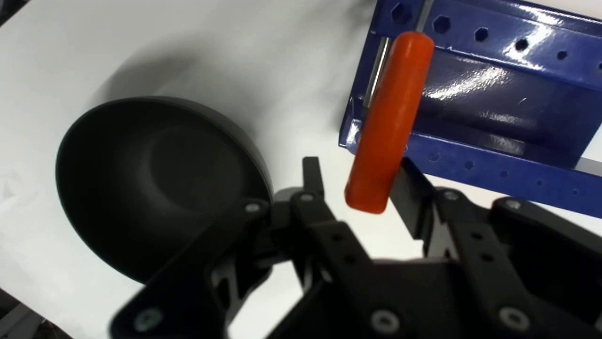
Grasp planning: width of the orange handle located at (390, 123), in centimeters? 2.1cm wide.
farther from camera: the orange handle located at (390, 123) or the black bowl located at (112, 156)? The black bowl is more distant.
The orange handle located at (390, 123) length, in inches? Probably 3.4in.
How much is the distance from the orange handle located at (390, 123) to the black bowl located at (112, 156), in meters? Somewhere around 0.283m.
